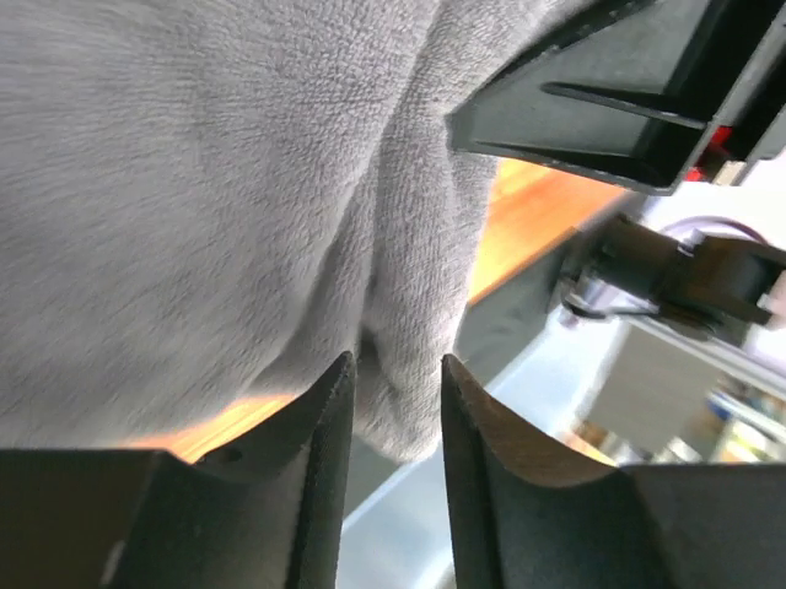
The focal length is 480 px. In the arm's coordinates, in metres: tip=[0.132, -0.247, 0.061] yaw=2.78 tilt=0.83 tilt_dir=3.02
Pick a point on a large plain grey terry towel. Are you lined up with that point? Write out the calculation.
Large plain grey terry towel: pixel (238, 203)
Where the gripper would land if it went straight down: (323, 310)
Gap right in the image ≈ -0.018 m
Gap up in the image ≈ 0.047 m
Image right, in the arm's axes = (cos(yaw), sin(yaw)) = (cos(2.78), sin(2.78)) = (-0.935, 0.354)
Image up, in the arm's axes = (-sin(yaw), cos(yaw)) = (-0.354, -0.935)
Move = gap right · image right + gap up · image up = -0.018 · (-0.935, 0.354) + 0.047 · (-0.354, -0.935) = (0.000, -0.050) m
New position = tip + move = (0.132, -0.247) + (0.000, -0.050) = (0.132, -0.297) m
Length of the move = √(0.000² + (-0.050)²) = 0.050 m
Lined up (within 0.02 m)? 0.050 ≥ 0.02, so no
